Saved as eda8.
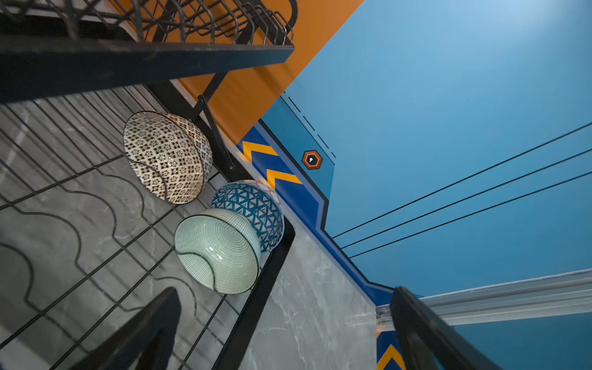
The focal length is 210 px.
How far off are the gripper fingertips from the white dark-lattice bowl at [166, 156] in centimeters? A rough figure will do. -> approx 29 centimetres
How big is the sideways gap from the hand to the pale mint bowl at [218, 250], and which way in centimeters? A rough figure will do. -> My estimate is 10 centimetres left.
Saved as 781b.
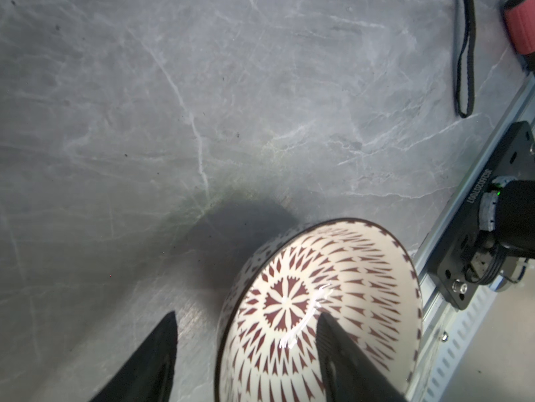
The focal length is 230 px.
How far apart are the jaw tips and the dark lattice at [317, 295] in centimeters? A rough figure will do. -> 7 centimetres.
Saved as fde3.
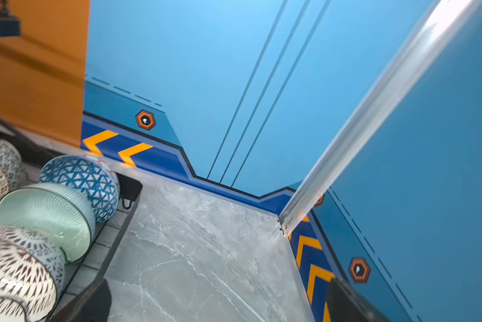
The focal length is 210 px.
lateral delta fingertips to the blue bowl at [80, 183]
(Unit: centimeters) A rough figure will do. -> 20 centimetres left, roughly.
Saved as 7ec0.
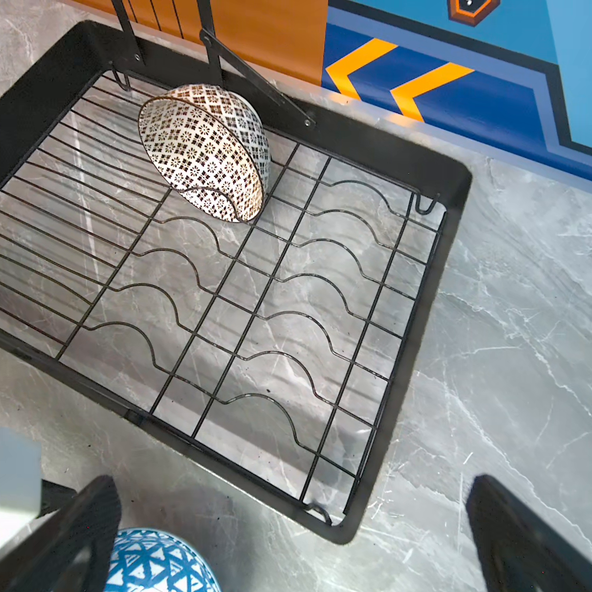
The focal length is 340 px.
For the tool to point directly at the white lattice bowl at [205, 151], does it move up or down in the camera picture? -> In the picture, up.
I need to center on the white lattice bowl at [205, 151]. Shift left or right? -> Left for the white lattice bowl at [205, 151].
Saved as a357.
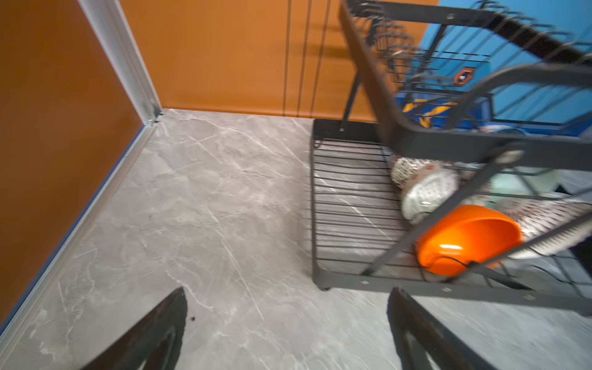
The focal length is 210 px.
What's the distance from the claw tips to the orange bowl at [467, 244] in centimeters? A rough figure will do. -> My estimate: 33 centimetres.
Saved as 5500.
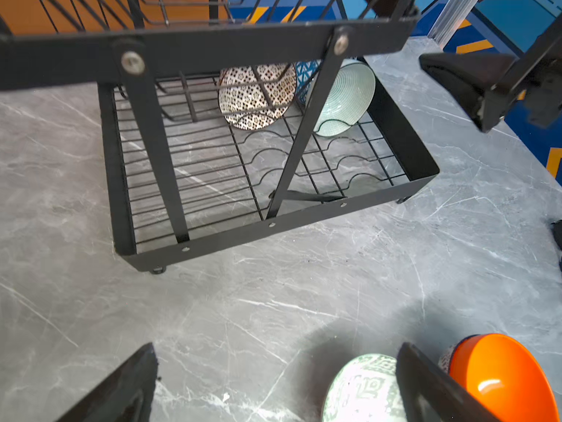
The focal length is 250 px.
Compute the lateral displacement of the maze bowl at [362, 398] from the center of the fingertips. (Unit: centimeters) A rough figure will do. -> Maybe 10 centimetres right.
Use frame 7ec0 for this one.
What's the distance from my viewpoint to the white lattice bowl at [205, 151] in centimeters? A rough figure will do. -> Maybe 33 centimetres.
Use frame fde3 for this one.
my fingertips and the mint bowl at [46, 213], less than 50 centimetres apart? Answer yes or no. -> Yes
